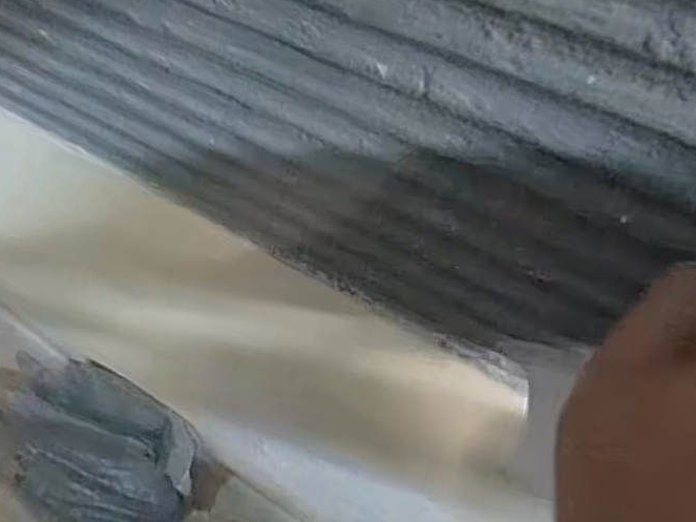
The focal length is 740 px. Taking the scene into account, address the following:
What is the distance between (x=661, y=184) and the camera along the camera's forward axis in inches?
5.91

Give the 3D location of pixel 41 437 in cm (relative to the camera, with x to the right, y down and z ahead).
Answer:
(-24.6, 14.2, 56.5)

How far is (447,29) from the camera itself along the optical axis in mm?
151

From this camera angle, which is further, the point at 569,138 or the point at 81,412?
the point at 81,412

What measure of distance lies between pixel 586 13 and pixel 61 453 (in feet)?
1.809

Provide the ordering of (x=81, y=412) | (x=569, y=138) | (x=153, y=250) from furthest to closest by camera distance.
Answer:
(x=81, y=412)
(x=153, y=250)
(x=569, y=138)

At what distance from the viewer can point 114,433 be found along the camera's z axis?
0.569 m

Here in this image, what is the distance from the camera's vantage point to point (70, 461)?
57.1 centimetres

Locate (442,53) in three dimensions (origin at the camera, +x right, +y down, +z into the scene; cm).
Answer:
(1.9, -4.3, 15.6)

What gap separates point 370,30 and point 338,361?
0.516 feet

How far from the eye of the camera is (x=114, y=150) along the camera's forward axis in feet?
0.887

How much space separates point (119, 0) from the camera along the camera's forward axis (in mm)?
202

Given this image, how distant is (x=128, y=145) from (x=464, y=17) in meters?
0.152

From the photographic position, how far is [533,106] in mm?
155

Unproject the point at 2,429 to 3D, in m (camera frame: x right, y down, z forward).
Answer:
(-0.286, 0.139, 0.578)

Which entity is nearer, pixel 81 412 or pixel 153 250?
pixel 153 250

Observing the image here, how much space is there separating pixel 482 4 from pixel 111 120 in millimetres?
156

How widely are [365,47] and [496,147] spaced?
0.119 ft

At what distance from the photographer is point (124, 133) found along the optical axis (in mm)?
256

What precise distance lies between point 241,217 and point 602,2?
0.149 meters

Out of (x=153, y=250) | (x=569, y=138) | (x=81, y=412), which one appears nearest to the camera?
(x=569, y=138)

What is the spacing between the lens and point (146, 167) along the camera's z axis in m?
0.266

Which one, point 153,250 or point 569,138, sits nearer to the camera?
point 569,138
